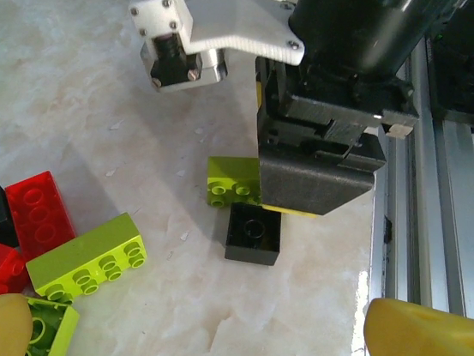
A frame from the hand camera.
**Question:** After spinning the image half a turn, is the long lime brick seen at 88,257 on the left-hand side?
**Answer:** No.

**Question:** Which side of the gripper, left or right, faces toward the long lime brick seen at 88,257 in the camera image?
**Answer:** Left.

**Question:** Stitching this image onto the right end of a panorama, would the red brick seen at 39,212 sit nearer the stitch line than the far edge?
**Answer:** Yes.

